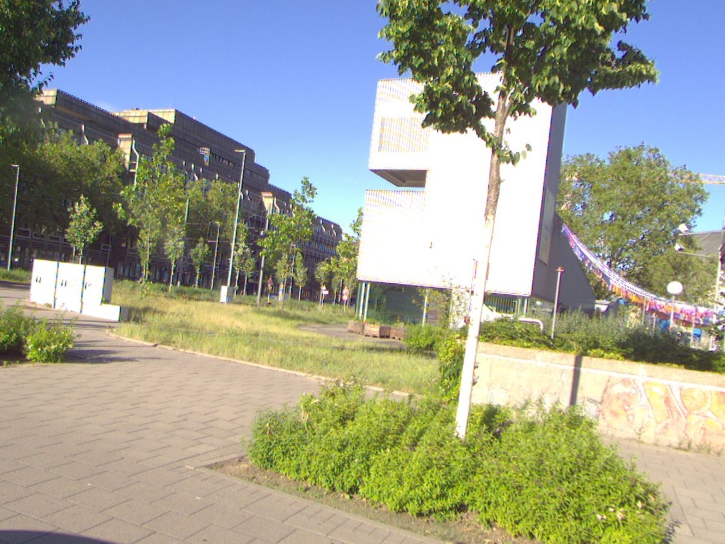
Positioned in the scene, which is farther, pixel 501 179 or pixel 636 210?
pixel 636 210

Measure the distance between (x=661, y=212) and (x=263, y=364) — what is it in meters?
63.8

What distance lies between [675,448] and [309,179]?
31.5m

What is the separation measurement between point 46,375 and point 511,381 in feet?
20.0

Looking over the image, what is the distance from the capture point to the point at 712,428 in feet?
26.1

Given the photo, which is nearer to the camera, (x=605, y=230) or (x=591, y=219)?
(x=591, y=219)

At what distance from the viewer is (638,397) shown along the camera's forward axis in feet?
27.1

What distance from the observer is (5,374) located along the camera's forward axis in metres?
7.11

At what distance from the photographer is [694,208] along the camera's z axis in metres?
71.1

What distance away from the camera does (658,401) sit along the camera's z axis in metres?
8.19

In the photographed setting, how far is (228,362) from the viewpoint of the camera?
10.7 m

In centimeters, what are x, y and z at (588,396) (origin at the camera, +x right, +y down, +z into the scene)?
(289, 156, 850)

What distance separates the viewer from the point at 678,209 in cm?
6973

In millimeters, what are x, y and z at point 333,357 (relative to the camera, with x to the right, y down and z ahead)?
(-566, 1554, 11883)

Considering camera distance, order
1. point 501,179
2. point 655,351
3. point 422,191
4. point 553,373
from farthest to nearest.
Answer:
point 422,191
point 655,351
point 553,373
point 501,179

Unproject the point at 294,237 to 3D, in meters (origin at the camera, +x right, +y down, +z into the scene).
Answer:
(-4.06, -1.90, 37.02)

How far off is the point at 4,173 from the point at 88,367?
208 ft

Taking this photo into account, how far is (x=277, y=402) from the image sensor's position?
7580mm

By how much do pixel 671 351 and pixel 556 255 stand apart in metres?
26.0

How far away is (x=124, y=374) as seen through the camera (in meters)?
8.07

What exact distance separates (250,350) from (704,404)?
6942 millimetres

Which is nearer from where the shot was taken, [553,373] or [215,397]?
[215,397]

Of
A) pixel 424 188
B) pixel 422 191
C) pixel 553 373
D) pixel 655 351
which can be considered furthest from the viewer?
pixel 424 188
